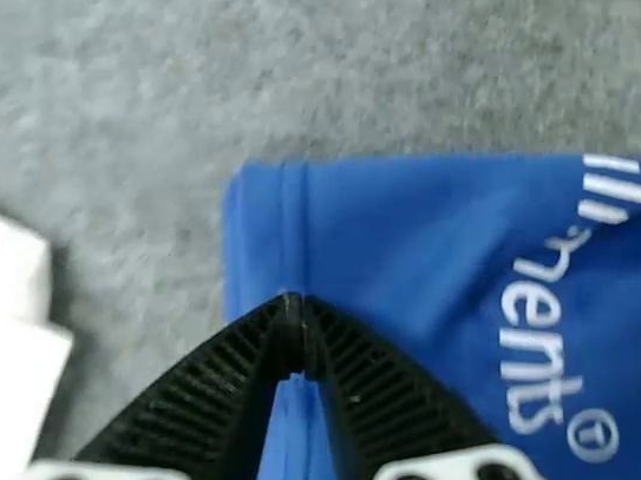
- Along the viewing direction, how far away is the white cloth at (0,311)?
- 0.135 m.
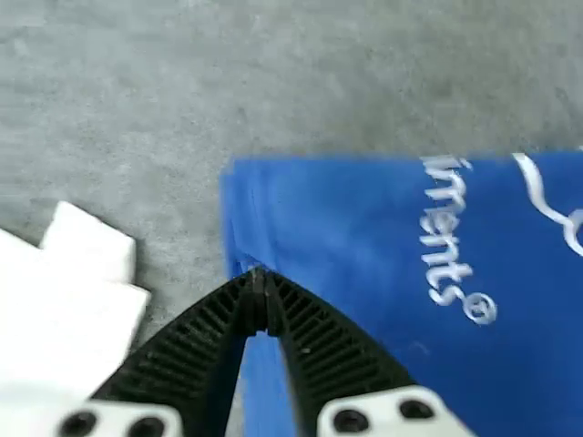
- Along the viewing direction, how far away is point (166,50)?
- 0.183 m.
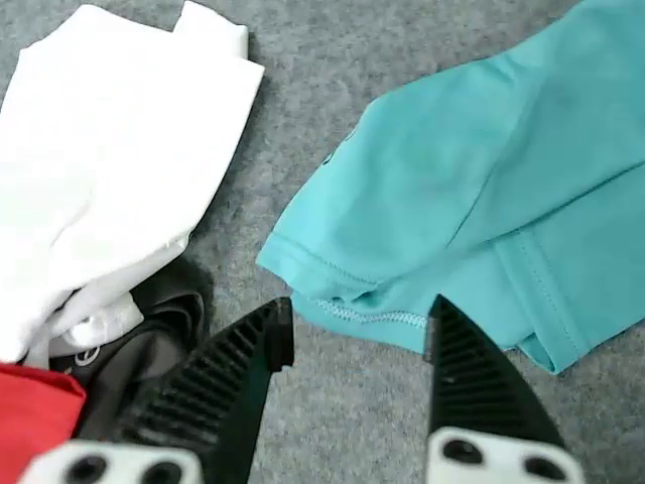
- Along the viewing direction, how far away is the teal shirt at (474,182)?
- 0.217 m.
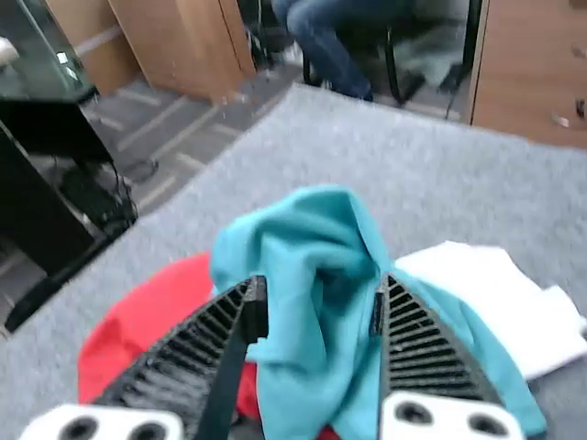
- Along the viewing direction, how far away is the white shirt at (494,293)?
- 0.325 m.
